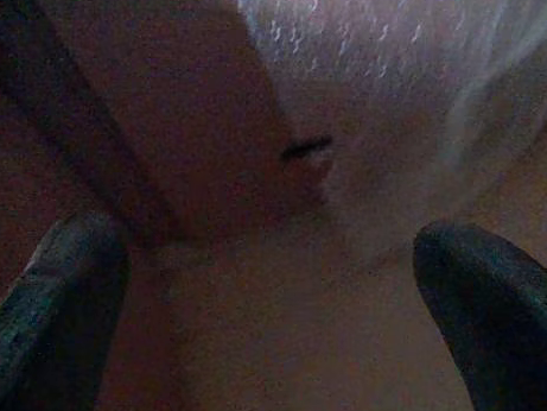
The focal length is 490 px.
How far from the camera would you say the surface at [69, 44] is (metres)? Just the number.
0.49
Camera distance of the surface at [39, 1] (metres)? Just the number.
0.45
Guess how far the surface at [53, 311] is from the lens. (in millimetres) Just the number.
65
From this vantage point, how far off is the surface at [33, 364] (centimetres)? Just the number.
6
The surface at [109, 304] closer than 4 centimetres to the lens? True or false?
False.
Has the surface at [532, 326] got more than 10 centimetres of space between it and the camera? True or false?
False.
